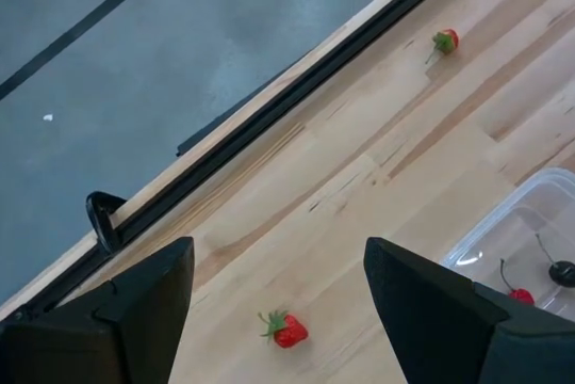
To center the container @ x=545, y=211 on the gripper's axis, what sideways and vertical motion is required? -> 29.0 centimetres right / 8.2 centimetres down.
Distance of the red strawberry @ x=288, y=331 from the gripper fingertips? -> Approximately 26.3 centimetres.
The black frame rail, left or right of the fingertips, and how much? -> 25.8 centimetres left.
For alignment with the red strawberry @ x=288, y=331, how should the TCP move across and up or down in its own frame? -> 2.1 centimetres right / 19.0 centimetres down.
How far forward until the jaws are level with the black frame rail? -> Approximately 23.5 centimetres.
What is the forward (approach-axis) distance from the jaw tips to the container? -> Approximately 23.2 centimetres.
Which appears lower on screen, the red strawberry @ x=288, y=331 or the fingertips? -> The red strawberry @ x=288, y=331.
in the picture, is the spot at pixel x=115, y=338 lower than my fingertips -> Yes.
